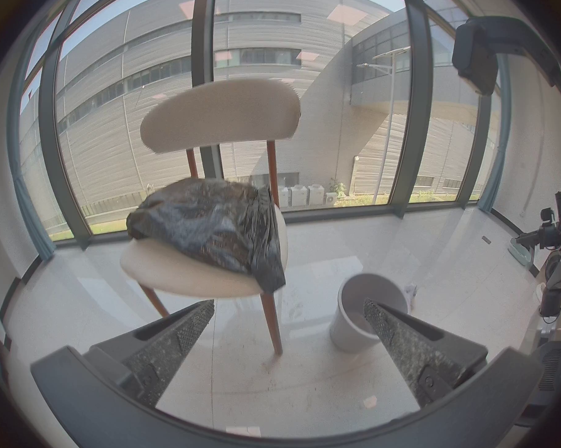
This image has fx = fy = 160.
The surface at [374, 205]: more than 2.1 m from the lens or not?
no
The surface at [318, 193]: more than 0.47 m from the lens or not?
yes
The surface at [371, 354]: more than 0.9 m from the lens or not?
no
